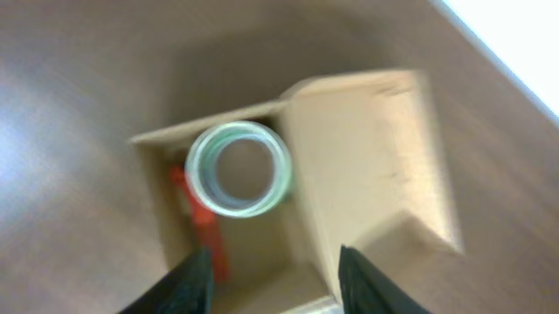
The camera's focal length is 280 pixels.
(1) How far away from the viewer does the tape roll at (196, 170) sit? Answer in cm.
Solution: The camera is 26.7 cm from the tape roll at (196, 170).
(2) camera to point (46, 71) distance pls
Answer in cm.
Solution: Approximately 31.7 cm.
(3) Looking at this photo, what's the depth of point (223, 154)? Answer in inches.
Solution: Maybe 13.5 in.
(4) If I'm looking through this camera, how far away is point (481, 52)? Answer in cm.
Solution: It's roughly 38.2 cm from the lens.
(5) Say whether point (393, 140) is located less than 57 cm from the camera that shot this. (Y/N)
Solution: Y.
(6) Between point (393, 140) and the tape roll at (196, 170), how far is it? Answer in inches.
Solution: It comes to 8.1 in.
